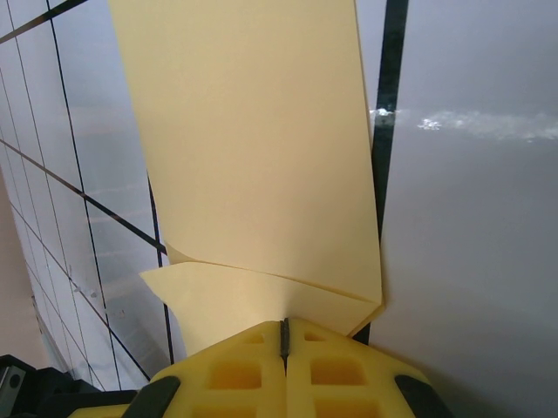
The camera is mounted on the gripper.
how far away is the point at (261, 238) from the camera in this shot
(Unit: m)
0.095 m

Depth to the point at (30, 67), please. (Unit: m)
0.239 m

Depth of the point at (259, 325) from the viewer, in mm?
86 mm

